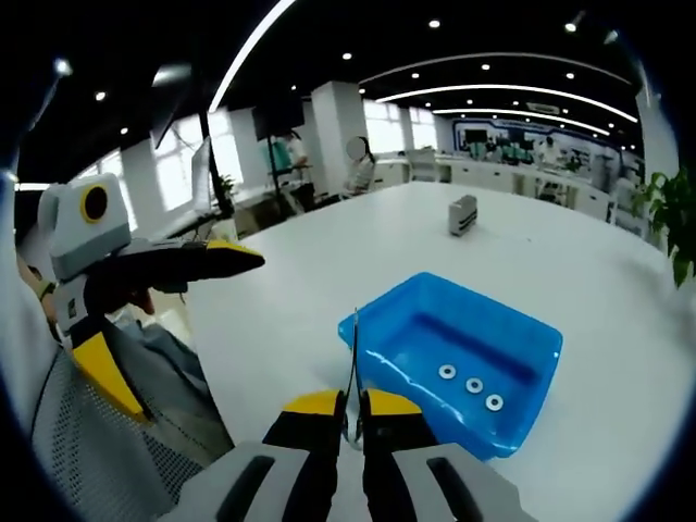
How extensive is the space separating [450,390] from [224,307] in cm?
34.2

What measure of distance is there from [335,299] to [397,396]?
0.22m

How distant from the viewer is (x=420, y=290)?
9.50 inches

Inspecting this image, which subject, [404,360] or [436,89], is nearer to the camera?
[404,360]

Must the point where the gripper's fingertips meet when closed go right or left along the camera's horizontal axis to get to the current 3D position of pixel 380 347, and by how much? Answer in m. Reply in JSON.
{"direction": "right", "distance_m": 0.025}

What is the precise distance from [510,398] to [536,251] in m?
0.35

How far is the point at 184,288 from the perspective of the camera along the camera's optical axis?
0.494 feet

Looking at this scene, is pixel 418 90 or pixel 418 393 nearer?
pixel 418 393

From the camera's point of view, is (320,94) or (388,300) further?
(320,94)

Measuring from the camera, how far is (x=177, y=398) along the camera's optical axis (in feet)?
0.51

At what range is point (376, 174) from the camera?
3.39 m

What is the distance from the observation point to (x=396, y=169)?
3023mm

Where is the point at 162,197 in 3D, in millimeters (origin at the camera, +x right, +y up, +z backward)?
(-3223, 1402, -2765)

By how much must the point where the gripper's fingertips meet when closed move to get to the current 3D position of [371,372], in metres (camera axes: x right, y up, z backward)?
(0.013, -0.015, -0.052)

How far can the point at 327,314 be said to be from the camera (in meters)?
0.29

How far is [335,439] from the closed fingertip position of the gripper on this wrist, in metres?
0.07

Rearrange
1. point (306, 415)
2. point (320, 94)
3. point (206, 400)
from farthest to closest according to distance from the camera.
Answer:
point (320, 94) → point (206, 400) → point (306, 415)

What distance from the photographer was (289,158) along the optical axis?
1.62m

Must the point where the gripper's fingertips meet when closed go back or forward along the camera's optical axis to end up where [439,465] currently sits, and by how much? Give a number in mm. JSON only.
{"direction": "back", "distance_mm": 79}

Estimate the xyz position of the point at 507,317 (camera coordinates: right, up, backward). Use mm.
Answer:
(140, -34, -170)

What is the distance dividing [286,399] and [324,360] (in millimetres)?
58

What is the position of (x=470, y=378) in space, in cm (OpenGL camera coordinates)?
(10.7, -8.9, -17.2)

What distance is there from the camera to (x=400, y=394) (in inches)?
5.99

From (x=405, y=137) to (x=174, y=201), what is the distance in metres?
5.65

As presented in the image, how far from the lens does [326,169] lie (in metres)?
4.15

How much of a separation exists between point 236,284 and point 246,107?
470.1 cm

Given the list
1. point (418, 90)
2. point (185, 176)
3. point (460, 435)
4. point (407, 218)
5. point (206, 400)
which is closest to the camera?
point (460, 435)
